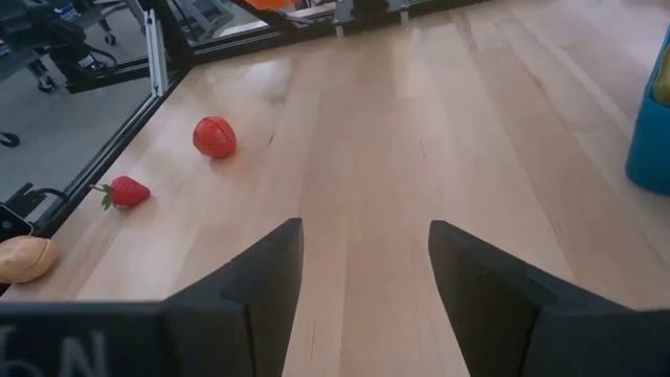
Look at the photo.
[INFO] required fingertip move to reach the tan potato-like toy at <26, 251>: left: 29 cm; down: 11 cm; forward: 17 cm
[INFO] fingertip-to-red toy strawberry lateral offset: left: 23 cm
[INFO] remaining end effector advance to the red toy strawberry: 23 cm
